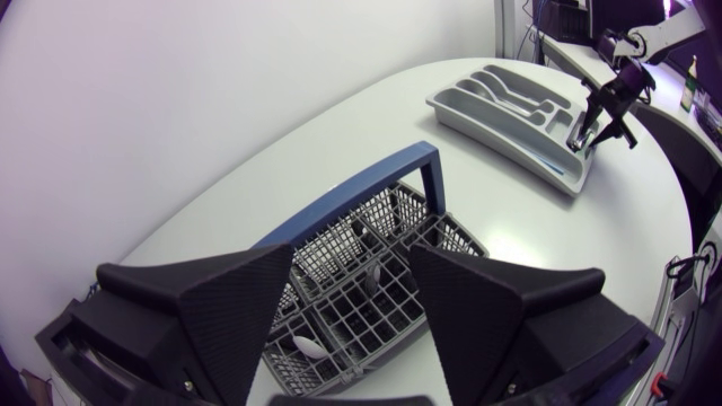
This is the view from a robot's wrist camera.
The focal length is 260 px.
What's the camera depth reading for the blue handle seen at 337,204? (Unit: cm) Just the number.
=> 15.5
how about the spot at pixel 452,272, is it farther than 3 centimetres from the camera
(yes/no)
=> yes
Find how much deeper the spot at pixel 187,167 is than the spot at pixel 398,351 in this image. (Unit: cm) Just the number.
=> 28.6
